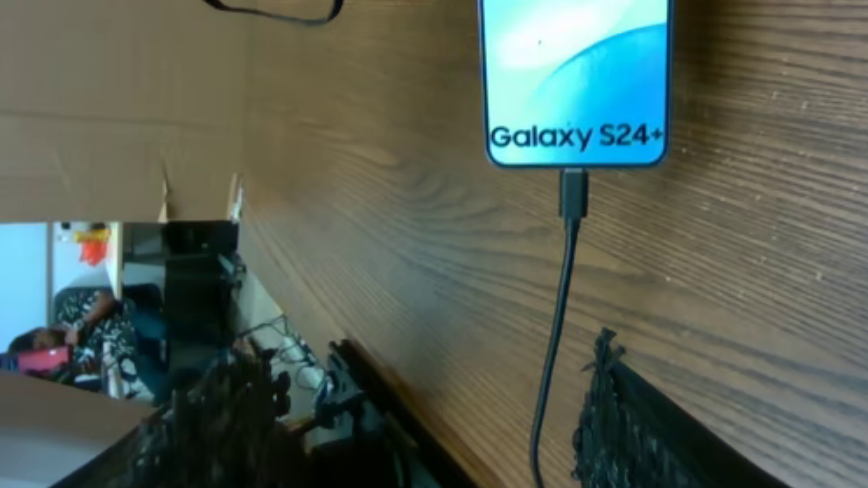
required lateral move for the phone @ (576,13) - Right.
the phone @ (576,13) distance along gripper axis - 15.3 cm.
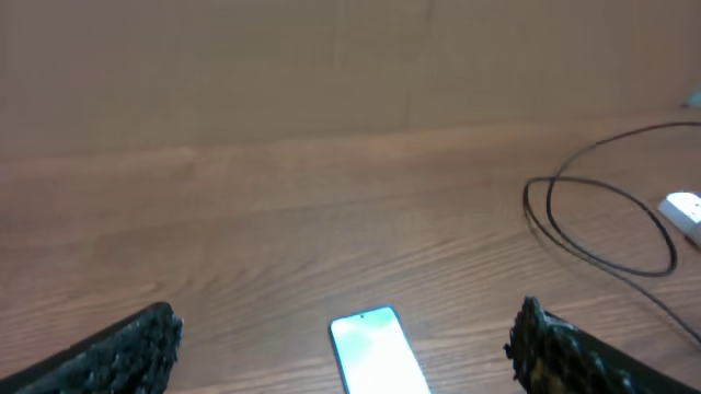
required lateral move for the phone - Right.
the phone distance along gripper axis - 16.9 cm.
